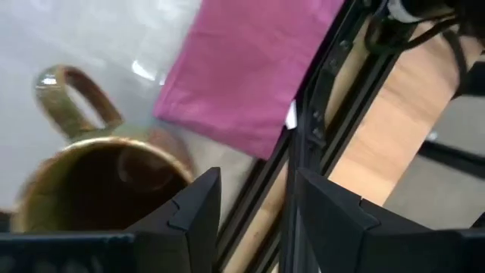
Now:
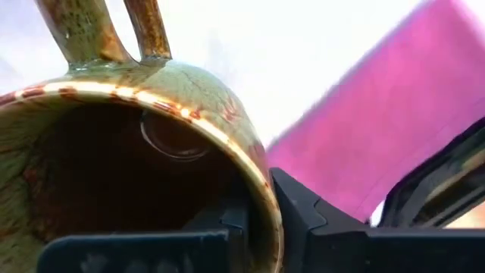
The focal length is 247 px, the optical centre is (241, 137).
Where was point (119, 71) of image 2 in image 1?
moved
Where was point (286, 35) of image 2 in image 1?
out of view
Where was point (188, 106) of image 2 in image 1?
moved
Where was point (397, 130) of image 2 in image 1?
[279, 23]
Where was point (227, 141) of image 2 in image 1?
moved
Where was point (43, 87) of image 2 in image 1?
moved
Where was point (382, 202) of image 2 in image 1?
[294, 105]
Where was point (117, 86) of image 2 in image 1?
moved
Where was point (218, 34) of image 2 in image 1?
out of view
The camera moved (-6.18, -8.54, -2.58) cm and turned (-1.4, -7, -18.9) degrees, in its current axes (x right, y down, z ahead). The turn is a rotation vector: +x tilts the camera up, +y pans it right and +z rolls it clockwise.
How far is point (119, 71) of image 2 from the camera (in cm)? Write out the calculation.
Same point in image 1: it moved, so can't triangulate
Depth ≈ 7.7 cm
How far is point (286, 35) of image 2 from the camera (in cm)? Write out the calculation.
Same point in image 1: out of view, so can't triangulate
Depth ≈ 23.6 cm
